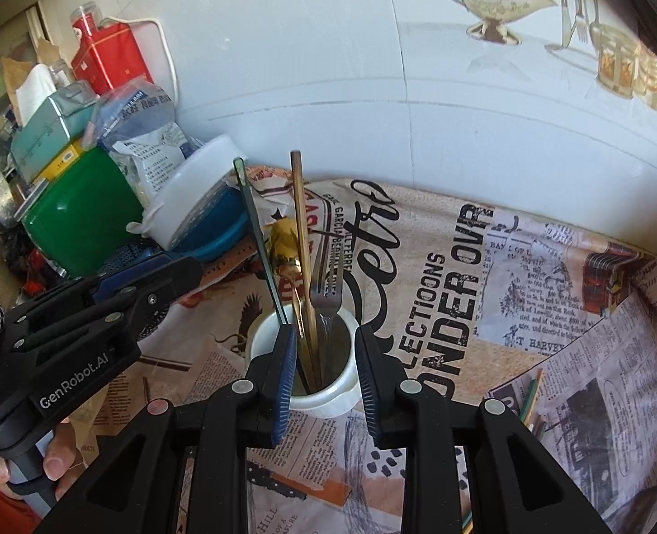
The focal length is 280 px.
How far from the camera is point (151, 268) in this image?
5.74 inches

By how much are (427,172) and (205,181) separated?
278 millimetres

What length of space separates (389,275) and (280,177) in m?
0.221

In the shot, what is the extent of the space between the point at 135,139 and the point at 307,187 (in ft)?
0.850

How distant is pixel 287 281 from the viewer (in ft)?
0.747

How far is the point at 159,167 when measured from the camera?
1.002 ft

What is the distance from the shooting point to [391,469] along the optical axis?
0.203m

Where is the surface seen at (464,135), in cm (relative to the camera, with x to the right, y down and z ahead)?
(15.7, -15.0, 26.8)

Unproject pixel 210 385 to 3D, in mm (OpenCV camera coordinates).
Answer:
(-141, 144, 293)

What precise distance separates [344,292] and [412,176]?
0.582ft

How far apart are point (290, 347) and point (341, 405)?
6.00 inches

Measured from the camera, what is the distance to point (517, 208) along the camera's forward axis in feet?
0.984

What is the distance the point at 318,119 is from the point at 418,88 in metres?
0.142

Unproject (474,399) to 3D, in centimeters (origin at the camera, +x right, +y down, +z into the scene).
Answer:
(14.4, 13.0, 22.5)

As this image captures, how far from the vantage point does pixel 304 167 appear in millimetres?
411

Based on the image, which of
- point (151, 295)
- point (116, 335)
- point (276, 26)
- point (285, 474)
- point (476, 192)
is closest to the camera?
point (116, 335)

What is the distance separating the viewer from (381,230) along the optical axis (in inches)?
15.33

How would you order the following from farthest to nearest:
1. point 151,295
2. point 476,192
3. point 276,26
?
point 476,192, point 276,26, point 151,295

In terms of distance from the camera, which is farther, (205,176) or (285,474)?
(205,176)

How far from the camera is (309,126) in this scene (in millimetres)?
349

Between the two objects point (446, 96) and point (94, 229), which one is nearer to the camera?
point (446, 96)

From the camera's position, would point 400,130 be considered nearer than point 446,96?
No

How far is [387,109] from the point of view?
286mm
